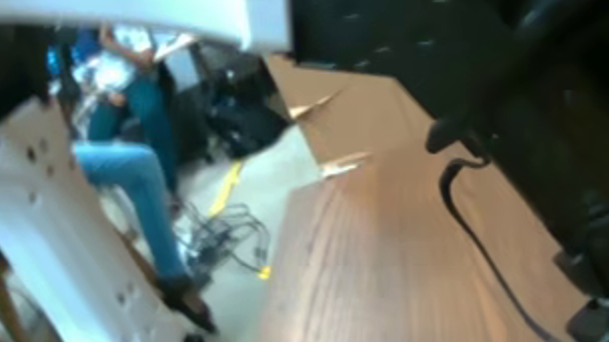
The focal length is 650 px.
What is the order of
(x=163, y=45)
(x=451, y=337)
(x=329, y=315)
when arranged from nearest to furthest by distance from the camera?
1. (x=451, y=337)
2. (x=329, y=315)
3. (x=163, y=45)

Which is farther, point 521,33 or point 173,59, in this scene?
point 173,59

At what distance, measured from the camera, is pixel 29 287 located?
0.378 metres

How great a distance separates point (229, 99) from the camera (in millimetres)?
3647

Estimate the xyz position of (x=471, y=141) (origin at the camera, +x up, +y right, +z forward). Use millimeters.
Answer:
(10, 55, 221)

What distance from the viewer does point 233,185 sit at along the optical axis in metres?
3.371

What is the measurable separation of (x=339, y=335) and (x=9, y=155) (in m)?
0.406

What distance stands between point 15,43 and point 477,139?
0.235 m

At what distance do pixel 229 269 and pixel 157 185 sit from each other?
0.587m

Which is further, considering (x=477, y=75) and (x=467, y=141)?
(x=467, y=141)

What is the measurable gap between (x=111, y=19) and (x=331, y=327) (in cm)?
48.0

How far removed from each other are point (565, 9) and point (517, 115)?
0.113 feet

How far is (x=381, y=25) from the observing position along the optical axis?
0.195 meters

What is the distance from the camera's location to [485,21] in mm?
184

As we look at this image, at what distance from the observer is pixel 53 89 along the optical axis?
1.159 ft

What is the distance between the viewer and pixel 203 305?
2413mm

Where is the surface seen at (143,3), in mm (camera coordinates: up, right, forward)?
(60, -58, 231)

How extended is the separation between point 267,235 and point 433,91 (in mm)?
2519

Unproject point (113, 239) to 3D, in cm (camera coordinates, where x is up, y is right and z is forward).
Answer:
(-4.1, -11.6, 38.4)

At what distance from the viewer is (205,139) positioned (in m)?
3.862

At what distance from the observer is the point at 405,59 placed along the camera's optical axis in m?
0.198

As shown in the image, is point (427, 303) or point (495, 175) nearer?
point (427, 303)

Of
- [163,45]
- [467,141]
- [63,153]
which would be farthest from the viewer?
[163,45]
